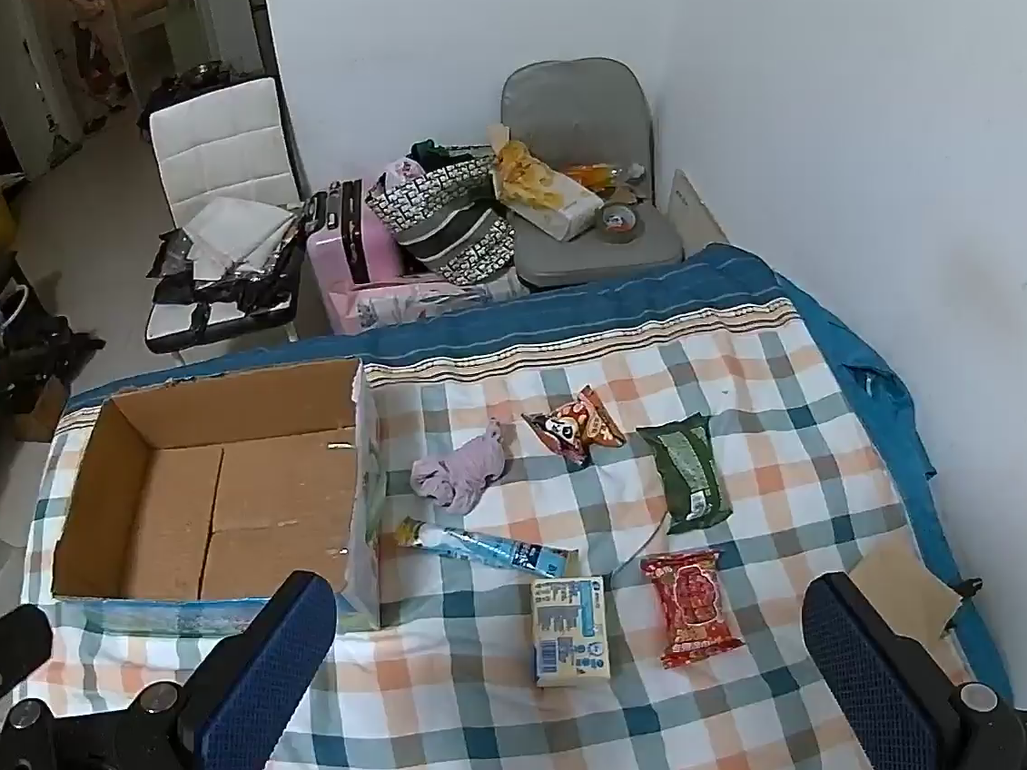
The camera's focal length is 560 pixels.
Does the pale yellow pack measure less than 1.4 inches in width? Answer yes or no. No
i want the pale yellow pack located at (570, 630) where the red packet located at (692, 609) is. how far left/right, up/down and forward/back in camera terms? Right 4.4 inches, up 0.0 inches, forward 1.7 inches
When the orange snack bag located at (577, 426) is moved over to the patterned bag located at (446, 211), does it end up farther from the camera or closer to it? Farther
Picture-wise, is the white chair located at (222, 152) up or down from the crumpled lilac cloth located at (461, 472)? Up
